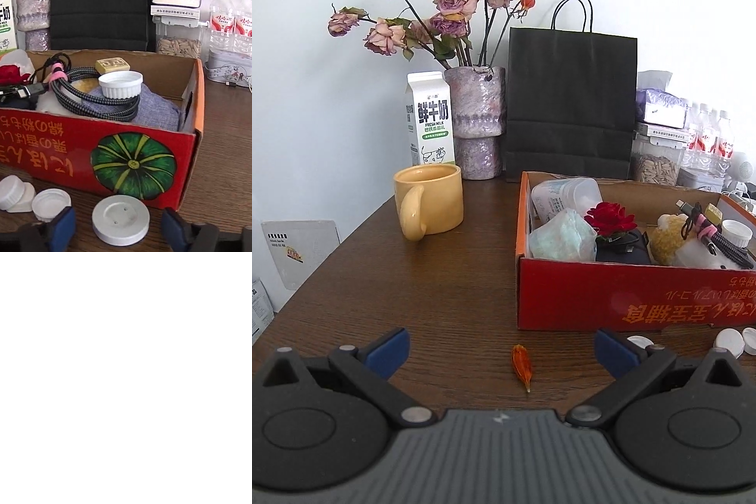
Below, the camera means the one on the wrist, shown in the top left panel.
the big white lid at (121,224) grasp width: 39mm
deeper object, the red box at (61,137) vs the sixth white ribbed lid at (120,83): the sixth white ribbed lid
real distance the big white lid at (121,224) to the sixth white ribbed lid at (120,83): 116mm
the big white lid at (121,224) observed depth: 154mm
